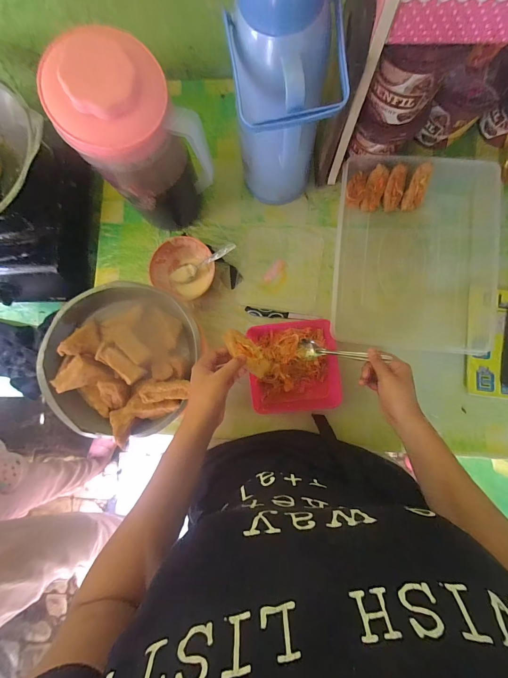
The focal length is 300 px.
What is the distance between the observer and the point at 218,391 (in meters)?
0.394

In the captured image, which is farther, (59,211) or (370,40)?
(59,211)

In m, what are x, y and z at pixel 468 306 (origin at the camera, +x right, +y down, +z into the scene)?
(0.420, -0.063, 0.589)

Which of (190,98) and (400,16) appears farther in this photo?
(190,98)

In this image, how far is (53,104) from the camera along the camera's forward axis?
0.366 meters

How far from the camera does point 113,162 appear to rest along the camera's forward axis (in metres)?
0.414

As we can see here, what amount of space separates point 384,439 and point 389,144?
1.767 ft

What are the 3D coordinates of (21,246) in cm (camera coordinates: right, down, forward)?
(-48.3, -19.3, 62.5)

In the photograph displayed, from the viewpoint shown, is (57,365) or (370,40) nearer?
(370,40)

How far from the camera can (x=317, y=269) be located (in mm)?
620

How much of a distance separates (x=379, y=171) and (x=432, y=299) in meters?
0.270

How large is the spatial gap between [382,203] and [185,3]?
1.795 ft

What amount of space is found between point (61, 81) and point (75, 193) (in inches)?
14.91

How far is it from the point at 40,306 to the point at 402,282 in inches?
32.76

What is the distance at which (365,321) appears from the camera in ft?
2.029

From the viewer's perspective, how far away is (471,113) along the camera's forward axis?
539 millimetres

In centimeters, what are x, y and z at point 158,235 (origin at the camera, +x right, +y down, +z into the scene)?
(-20.6, -22.3, 64.8)

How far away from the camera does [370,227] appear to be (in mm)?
620

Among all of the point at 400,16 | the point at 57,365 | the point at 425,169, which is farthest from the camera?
the point at 425,169

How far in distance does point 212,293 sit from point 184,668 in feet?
1.793

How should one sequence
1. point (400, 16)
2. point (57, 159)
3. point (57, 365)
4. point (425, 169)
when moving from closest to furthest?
point (400, 16)
point (57, 365)
point (425, 169)
point (57, 159)

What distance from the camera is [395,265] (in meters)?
0.602

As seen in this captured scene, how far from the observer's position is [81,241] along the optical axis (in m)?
0.715
